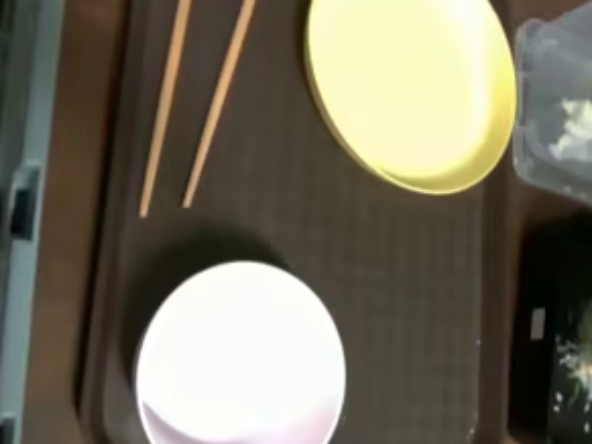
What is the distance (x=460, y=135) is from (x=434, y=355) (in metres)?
0.162

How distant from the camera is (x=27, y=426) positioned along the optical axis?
1.058 feet

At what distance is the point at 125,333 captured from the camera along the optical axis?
0.354 m

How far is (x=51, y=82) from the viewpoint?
259mm

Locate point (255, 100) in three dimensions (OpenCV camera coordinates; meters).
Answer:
(-0.027, -0.076, 0.419)

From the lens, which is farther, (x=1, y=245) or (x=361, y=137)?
(x=361, y=137)

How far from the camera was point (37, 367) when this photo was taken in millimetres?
329

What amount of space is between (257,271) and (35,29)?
162 mm

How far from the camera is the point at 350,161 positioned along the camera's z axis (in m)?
0.451

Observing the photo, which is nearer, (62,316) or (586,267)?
(62,316)

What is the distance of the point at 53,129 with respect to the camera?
352mm

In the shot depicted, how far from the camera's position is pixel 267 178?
41.5cm

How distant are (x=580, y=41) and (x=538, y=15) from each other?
0.070 metres

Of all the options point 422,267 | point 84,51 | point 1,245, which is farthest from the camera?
point 422,267

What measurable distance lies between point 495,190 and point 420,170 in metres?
0.076

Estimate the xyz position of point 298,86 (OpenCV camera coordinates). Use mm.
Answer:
(0, -88, 437)

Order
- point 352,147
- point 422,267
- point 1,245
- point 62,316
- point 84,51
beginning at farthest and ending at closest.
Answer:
point 422,267, point 352,147, point 84,51, point 62,316, point 1,245

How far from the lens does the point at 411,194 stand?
0.474 m

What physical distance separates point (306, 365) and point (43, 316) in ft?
0.482

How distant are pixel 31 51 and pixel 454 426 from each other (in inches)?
14.36

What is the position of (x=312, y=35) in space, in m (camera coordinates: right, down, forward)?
(0.009, -0.119, 0.430)

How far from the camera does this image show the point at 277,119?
0.426 m
